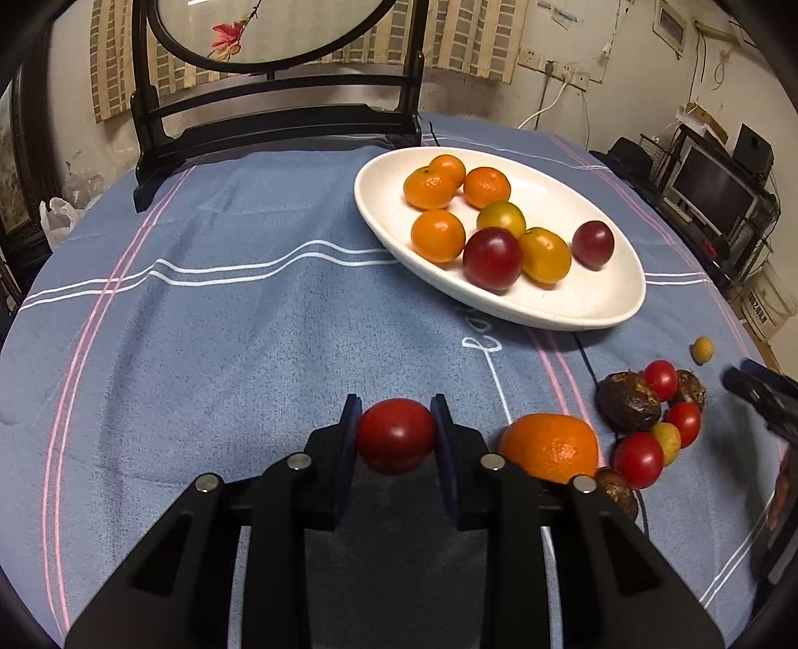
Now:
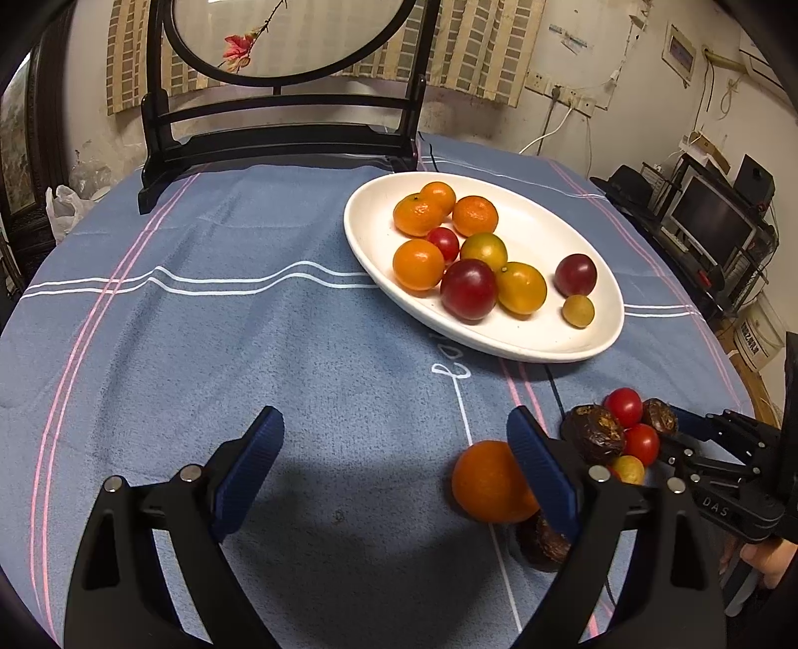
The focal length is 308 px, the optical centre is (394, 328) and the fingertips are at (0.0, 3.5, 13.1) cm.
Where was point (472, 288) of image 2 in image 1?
[497, 256]
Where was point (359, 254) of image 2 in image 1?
[375, 228]
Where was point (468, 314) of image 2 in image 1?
[494, 284]
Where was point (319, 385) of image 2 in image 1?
[344, 369]
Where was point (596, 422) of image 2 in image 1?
[633, 389]
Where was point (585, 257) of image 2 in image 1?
[601, 223]
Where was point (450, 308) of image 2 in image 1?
[474, 279]
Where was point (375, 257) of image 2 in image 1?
[392, 231]
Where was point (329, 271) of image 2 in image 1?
[343, 250]
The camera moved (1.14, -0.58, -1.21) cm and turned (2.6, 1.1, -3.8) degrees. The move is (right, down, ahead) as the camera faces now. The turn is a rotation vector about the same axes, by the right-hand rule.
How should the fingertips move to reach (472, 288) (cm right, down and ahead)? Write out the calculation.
In image 1: (497, 256)
Lens distortion: too large to triangulate
Depth: about 18.2 cm
Right of the camera = (x - centre x) * depth / focal length = (472 - 394) * 18.2 / 308 = 4.6 cm
Down from the camera = (y - centre y) * depth / focal length = (288 - 328) * 18.2 / 308 = -2.4 cm
Offset = (right, down, depth) - fingertips = (4.6, -2.4, 18.2) - (0.0, 3.5, 13.1) = (4.6, -5.9, 5.1) cm
Between the fingers? no
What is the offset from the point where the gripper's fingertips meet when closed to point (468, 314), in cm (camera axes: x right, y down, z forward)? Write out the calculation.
In image 1: (494, 284)
Lens distortion: too large to triangulate
Depth: about 19.0 cm
Right of the camera = (x - centre x) * depth / focal length = (468 - 394) * 19.0 / 308 = 4.6 cm
Down from the camera = (y - centre y) * depth / focal length = (314 - 328) * 19.0 / 308 = -0.9 cm
Offset = (right, down, depth) - fingertips = (4.6, -0.9, 19.0) - (0.0, 3.5, 13.1) = (4.6, -4.4, 5.9) cm
Between the fingers? no
